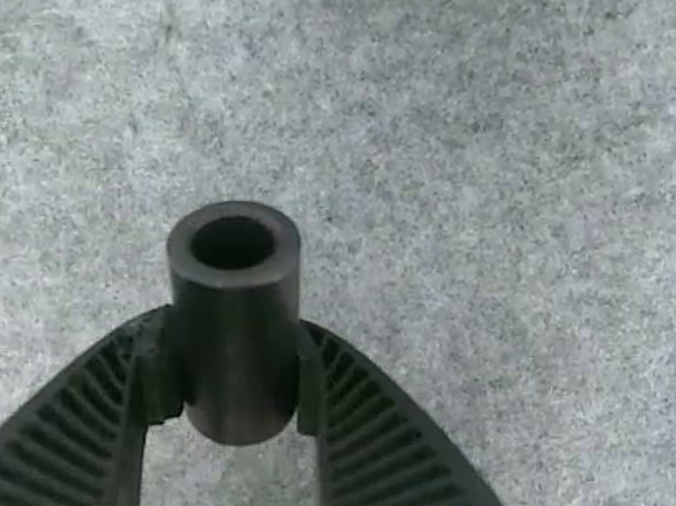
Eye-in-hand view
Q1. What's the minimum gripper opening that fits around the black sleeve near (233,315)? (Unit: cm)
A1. My estimate is 2.0 cm.

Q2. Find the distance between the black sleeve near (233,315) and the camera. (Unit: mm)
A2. It's roughly 112 mm from the lens.

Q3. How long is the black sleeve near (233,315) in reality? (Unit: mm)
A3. My estimate is 44 mm.

